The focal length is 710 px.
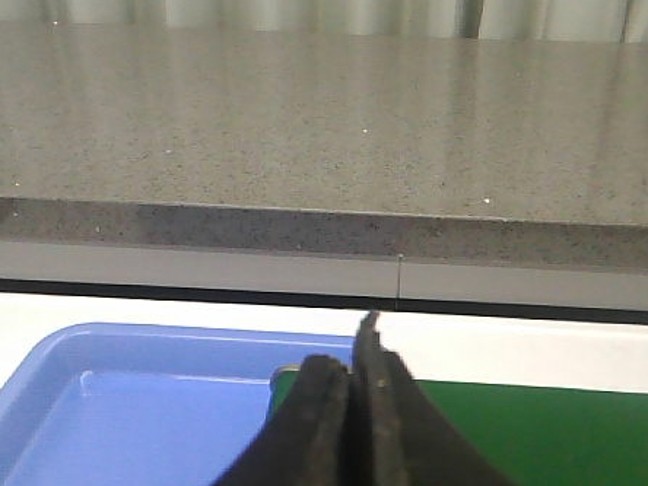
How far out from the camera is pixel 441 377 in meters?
0.543

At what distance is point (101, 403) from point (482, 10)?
0.851 meters

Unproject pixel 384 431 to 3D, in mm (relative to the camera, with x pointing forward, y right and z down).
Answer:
(88, 7, 23)

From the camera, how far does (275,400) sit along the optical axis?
414 millimetres

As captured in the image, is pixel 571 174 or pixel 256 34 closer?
pixel 571 174

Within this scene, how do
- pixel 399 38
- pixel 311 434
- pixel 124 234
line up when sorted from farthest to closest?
pixel 399 38 > pixel 124 234 > pixel 311 434

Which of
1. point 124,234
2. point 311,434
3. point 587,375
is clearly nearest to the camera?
point 311,434

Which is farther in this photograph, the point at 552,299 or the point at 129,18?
the point at 129,18

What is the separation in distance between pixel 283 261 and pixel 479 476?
53.4 cm

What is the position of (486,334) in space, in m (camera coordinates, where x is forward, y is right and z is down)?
(0.590, 0.135, 0.076)

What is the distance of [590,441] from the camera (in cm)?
38.5

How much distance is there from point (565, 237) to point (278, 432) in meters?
0.517

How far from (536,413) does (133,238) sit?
35.7 cm

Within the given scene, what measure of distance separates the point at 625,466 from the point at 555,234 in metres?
0.231

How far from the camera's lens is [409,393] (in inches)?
3.84

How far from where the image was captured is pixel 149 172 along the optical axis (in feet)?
2.087

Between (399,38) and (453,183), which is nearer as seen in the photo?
(453,183)

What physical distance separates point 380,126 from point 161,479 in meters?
0.438

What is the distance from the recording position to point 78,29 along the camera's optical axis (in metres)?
1.116

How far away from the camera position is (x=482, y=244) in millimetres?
576

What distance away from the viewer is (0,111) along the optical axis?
0.777 metres

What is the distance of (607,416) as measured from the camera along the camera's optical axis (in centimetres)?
40.1

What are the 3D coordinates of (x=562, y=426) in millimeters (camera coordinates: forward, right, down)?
(395, 132, 102)
